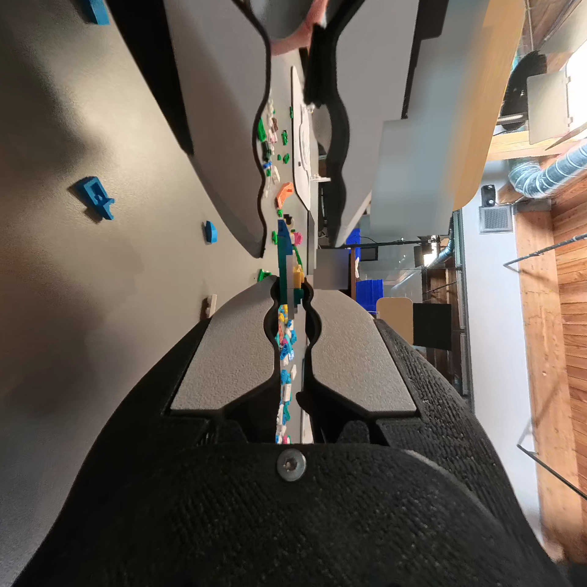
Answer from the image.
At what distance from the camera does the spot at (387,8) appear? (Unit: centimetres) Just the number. 7.2
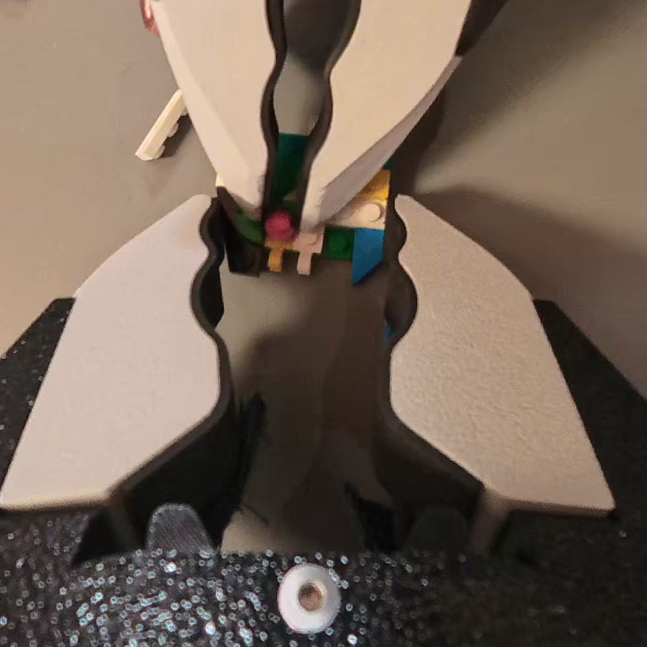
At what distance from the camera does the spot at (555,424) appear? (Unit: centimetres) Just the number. 7.5
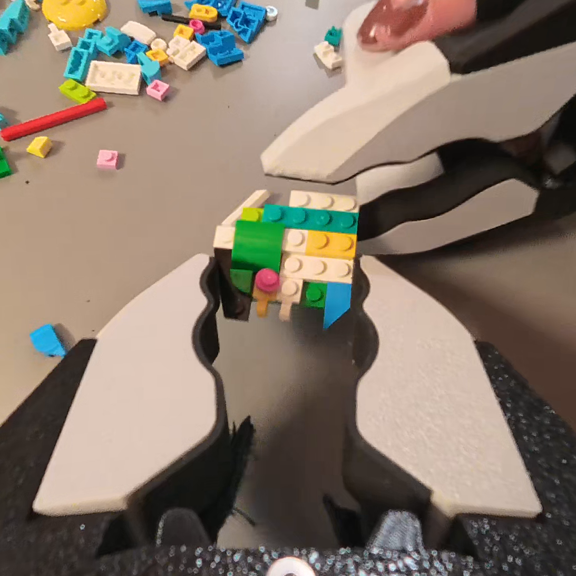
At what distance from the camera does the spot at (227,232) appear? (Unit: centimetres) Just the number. 14.2
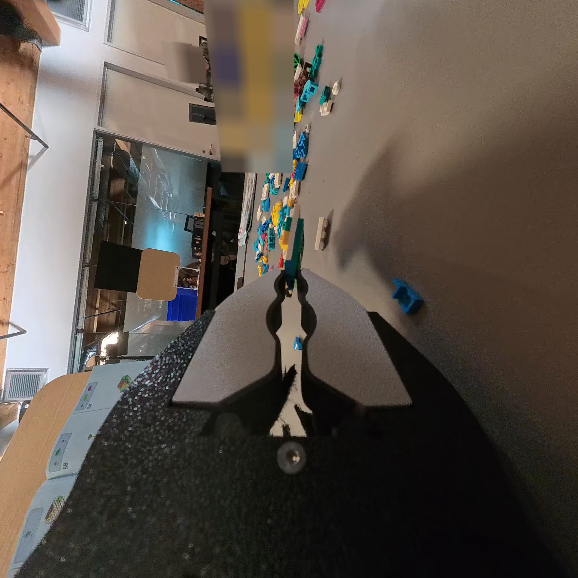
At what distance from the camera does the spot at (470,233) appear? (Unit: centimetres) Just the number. 8.1
